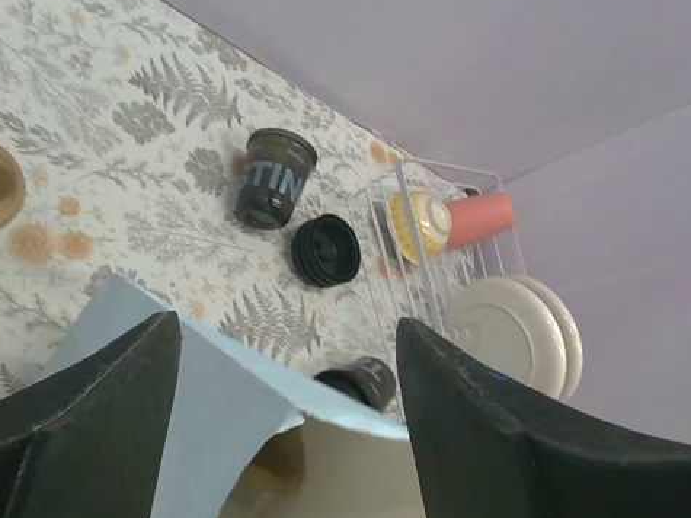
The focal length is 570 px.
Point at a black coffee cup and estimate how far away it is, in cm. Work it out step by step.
Position in the image: (281, 157)
Endpoints: (267, 228), (286, 131)
Span in the image = sqrt((286 - 267)^2 + (228 - 131)^2) = 99 px
Real span ≈ 11.5 cm
Depth = focal length * real span / span in the image = 570 * 11.5 / 99 = 66.2 cm
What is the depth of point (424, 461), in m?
0.12
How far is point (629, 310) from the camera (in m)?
0.85
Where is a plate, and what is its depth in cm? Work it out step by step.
Position in the image: (498, 320)
Endpoints: (451, 298), (567, 356)
Span in the image = sqrt((567 - 451)^2 + (356 - 298)^2) = 130 px
Real span ≈ 17.9 cm
Depth = focal length * real span / span in the image = 570 * 17.9 / 130 = 78.5 cm
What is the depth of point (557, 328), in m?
0.71
